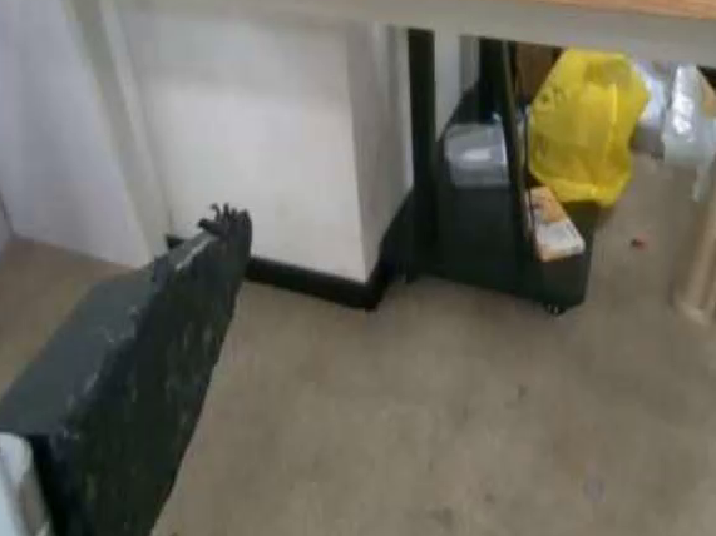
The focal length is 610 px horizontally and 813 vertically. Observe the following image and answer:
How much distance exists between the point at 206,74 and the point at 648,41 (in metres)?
1.131

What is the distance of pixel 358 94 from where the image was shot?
1.170 metres

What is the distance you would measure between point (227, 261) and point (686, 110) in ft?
5.566

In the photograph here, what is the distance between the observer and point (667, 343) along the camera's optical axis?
45.09 inches

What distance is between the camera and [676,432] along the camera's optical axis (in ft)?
3.319

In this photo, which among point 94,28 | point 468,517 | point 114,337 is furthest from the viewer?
point 94,28

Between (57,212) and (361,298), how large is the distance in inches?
29.46

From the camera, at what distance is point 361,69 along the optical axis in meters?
1.165

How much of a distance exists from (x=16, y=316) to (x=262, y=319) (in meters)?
0.546

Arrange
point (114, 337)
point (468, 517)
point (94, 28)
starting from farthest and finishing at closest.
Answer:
point (94, 28) → point (468, 517) → point (114, 337)

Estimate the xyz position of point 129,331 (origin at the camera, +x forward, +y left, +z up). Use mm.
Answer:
(96, 33, -7)

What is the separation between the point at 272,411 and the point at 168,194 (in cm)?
51.8

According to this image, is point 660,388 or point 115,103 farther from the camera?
point 115,103

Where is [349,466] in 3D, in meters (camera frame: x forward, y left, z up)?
(1.054, 0.010, -0.249)

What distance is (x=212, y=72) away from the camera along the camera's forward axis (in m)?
1.246

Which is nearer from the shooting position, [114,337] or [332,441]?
[114,337]

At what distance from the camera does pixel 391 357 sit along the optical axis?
1201 mm

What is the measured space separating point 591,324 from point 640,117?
613mm

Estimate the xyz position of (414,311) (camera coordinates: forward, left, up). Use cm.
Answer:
(127.4, -12.2, -6.6)

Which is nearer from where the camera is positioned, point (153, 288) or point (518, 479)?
point (153, 288)

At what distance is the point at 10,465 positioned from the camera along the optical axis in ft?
0.265

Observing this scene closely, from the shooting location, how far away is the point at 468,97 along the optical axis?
1.554 m

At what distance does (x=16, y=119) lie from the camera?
1436 mm
